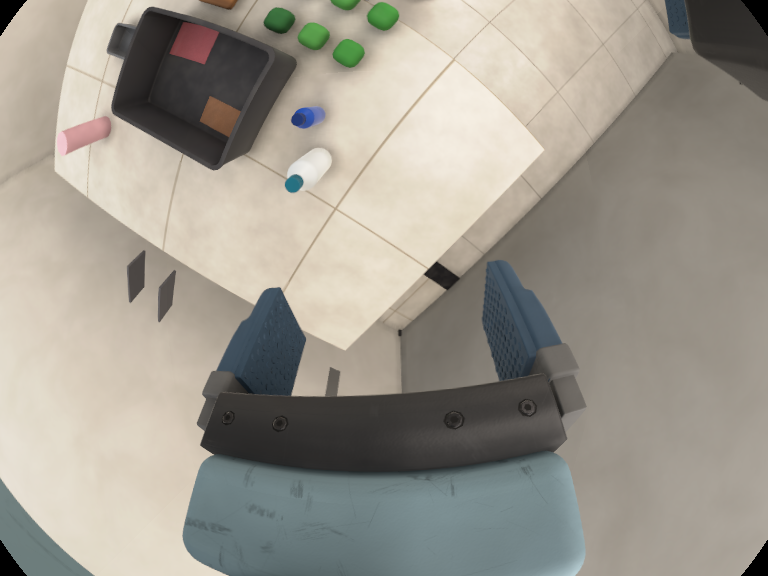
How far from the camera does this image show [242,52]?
0.392 metres

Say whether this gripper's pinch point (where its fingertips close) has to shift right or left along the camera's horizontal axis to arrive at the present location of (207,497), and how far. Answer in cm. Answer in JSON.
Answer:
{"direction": "left", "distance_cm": 4.4}

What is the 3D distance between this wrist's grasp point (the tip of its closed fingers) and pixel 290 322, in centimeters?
4.8

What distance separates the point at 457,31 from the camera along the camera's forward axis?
85.5 cm

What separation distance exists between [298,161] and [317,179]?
5.0 cm

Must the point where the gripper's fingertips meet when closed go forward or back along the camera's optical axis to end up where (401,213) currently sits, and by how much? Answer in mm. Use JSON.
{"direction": "forward", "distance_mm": 528}

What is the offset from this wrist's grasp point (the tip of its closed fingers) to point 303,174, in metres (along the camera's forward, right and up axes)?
(0.309, -0.141, 0.206)

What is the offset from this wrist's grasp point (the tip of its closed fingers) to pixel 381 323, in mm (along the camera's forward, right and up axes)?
(1839, -19, -246)

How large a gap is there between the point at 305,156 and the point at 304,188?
0.071 m

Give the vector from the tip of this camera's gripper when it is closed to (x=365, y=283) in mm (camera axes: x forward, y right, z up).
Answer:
(663, -54, 21)

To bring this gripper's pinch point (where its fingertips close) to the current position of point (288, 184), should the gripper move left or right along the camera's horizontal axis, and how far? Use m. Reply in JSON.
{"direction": "left", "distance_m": 0.159}

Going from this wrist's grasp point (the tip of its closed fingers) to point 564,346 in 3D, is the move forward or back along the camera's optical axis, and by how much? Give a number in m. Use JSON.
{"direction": "back", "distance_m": 0.061}

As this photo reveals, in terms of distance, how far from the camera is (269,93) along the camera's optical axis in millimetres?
420

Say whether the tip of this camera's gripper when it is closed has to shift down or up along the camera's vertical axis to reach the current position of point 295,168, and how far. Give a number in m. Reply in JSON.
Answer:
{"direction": "up", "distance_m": 0.219}

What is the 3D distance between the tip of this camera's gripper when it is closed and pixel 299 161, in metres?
0.421

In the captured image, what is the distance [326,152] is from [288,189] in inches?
7.29

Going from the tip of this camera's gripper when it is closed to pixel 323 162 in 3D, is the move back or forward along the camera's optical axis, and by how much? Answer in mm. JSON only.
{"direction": "forward", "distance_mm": 374}

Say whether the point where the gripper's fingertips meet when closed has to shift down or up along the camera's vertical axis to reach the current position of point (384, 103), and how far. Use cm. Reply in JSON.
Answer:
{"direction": "up", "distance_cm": 39.8}

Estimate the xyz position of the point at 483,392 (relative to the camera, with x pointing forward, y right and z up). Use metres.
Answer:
(0.060, 0.024, -0.025)

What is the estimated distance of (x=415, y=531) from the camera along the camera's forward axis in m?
0.038
